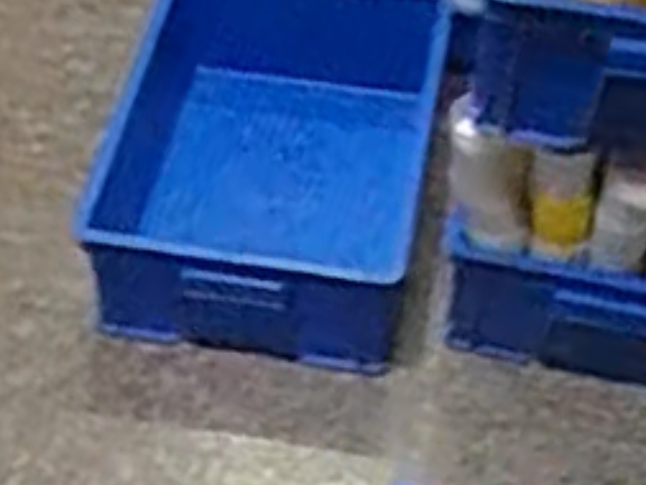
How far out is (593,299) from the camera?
1.458 meters

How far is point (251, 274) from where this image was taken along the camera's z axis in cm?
149.0

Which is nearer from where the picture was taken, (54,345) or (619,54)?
(619,54)

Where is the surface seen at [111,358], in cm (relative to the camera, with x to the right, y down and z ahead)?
(-22.3, 12.2, 153.1)

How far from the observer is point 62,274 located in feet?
5.105

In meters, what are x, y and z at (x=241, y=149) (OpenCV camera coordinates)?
(-0.095, -0.108, 1.699)

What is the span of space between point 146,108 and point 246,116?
126 millimetres

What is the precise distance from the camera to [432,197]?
1.504 metres

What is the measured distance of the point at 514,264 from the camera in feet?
4.787

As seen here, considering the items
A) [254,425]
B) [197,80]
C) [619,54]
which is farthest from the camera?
[197,80]

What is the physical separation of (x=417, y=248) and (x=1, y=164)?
510mm

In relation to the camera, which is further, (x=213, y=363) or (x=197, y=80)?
(x=197, y=80)

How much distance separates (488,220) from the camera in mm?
1464

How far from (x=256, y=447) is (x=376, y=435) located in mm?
123

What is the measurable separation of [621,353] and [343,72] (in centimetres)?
45.9

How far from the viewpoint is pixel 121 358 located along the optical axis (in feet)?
5.021

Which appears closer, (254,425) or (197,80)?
(254,425)

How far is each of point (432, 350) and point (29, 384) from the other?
420 millimetres

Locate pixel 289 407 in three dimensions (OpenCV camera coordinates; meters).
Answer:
(-0.034, 0.168, 1.485)

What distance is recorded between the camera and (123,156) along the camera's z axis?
5.658 feet

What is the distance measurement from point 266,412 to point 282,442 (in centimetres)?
3.7

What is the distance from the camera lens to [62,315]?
1555 millimetres

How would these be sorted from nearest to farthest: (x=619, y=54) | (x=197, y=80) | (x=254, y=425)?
(x=619, y=54)
(x=254, y=425)
(x=197, y=80)
